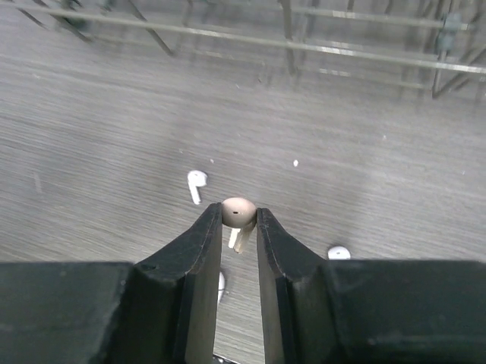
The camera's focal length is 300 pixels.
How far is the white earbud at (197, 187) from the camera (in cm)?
29.1
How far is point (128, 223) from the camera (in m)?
0.296
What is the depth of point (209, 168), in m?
0.287
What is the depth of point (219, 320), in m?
0.271
